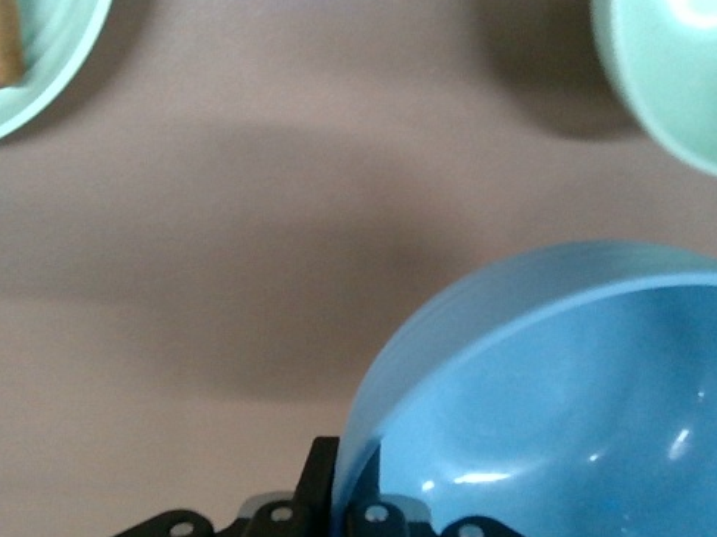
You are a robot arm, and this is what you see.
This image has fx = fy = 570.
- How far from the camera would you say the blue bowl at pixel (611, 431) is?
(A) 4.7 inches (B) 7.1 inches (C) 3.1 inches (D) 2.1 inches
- (B)
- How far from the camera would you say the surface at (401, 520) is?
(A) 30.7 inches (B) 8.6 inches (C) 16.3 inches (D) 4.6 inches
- (D)
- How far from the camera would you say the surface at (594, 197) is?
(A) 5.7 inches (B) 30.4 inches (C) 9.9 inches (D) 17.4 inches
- (C)
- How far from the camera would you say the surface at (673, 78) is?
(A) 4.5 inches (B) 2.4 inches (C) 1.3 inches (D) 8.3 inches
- (D)
